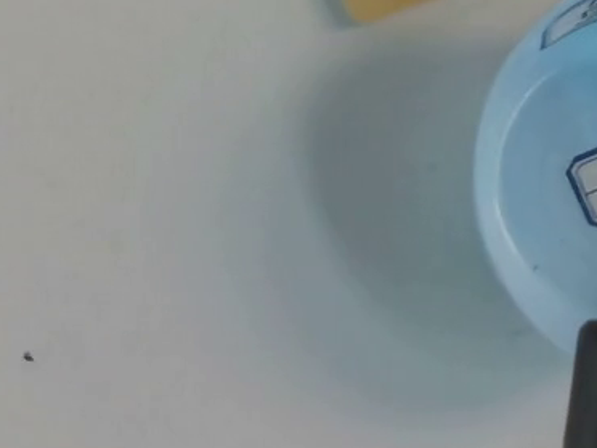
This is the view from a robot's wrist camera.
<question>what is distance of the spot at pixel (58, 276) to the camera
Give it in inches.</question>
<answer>12.2 in.</answer>
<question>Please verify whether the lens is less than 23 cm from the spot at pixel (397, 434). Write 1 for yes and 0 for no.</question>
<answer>0</answer>
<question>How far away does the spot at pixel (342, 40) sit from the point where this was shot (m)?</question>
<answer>0.313 m.</answer>
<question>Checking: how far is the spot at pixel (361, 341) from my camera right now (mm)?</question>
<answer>311 mm.</answer>
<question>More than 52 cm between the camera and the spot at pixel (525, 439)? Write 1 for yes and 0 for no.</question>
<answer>0</answer>
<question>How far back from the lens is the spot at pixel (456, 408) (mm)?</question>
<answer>310 mm.</answer>
